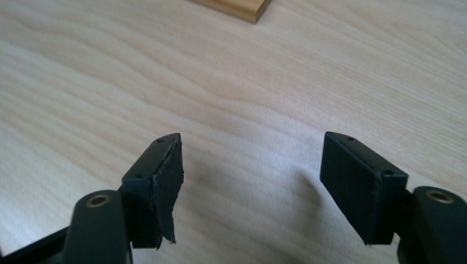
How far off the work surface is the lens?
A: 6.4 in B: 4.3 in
B
